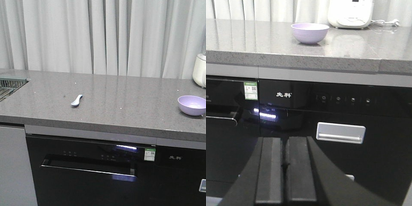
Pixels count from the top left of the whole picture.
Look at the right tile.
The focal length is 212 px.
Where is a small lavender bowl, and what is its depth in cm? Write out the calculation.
Location: (310, 33)
Edges: (292, 34), (326, 34)
Span in the image = 326 - 292 = 34 px
True span ≈ 11.7 cm
Distance from the camera = focal length · true span / span in the image = 212 · 11.7 / 34 = 73.0 cm
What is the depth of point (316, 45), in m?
0.75
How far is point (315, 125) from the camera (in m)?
0.76
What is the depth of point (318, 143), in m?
0.78
